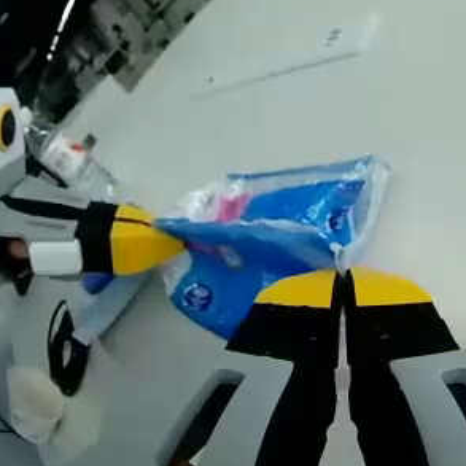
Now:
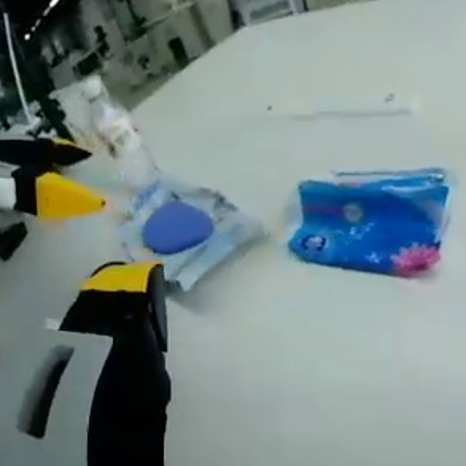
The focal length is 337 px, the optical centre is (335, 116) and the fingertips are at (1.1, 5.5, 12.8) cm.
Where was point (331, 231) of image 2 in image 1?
[213, 279]
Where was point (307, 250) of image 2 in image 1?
[192, 306]
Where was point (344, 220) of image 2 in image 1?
[225, 262]
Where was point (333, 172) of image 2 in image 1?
[234, 175]
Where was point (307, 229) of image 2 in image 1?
[193, 275]
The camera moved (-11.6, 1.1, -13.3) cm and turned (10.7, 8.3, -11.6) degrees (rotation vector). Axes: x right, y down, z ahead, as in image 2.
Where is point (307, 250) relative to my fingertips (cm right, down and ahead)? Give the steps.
Match in image 1: (192, 306)
Lens distortion: too large to triangulate
Depth by eye ≈ 26.9 cm
Right of the camera ≈ -2.3 cm
Down from the camera ≈ 11.4 cm
Offset = (right, down, depth) - fingertips = (-2.3, 11.4, 26.9) - (1.1, 5.5, 12.8) = (-3.4, 5.9, 14.1) cm
If I closed now, would that point be between the fingertips? no
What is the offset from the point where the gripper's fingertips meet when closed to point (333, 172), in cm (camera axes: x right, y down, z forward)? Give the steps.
Match in image 1: (234, 175)
Lens distortion: small
With the camera's turn undone = (234, 175) rotated by (-10.7, -8.3, 11.6) degrees = (154, 219)
Shift in x = 154 - 333 = -179 px
Pixels from centre = 154 - 335 = -181 px
Depth = (focal length · move right - pixels from centre · move ahead) / shift = (337 · (-11.6) - (-181) · (-13.3)) / (-179) = (-3909.2 - 2407.3) / (-179) = -6316.5 / (-179) = 35.3 cm
Right of the camera = (x - centre x) · depth / focal length = (333 - 335) · 35.3 / 337 = -0.2 cm
Down from the camera = (y - centre y) · depth / focal length = (172 - 116) · 35.3 / 337 = 5.9 cm
Offset = (right, down, depth) - fingertips = (-0.2, 5.9, 35.3) - (1.1, 5.5, 12.8) = (-1.3, 0.4, 22.5) cm
If I closed now, would that point be between the fingertips? no
